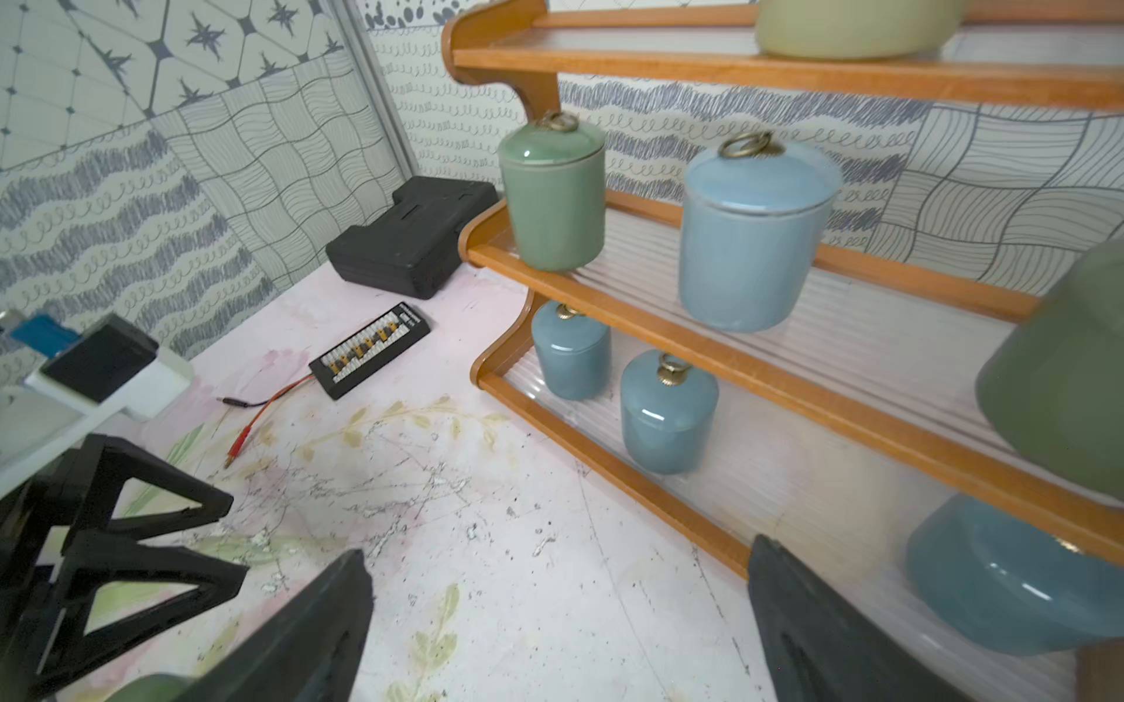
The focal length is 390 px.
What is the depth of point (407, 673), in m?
0.292
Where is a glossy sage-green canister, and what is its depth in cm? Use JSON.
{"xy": [552, 154], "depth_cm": 26.5}
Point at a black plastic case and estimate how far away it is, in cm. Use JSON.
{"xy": [396, 254], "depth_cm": 55.7}
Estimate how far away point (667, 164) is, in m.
0.532
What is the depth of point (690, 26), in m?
0.252
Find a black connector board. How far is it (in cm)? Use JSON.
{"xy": [376, 344], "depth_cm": 51.0}
